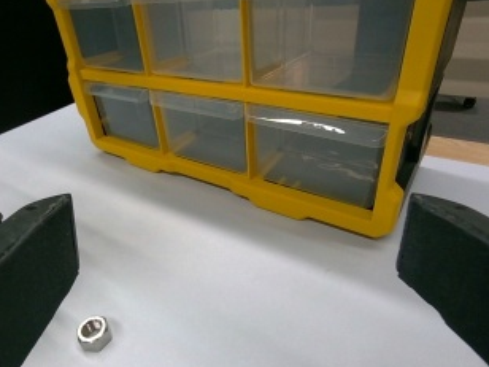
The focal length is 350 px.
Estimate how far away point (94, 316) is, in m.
0.247
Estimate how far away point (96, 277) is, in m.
0.294
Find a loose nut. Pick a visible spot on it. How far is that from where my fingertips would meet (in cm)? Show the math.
Where the fingertips would meet: at (233, 204), depth ≈ 11.2 cm
Loose nut: at (94, 334), depth ≈ 24.6 cm
Ahead = object depth − fingertip depth = 24.6 − 11.2 = 13.4 cm
Right of the fingertips ≈ -8.8 cm
Down from the fingertips ≈ 10.1 cm
Straight-line distance = √(ahead² + right² + down²) = √(13.4² + (-8.8)² + 10.1²) = 18.9 cm
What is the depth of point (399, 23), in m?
0.213
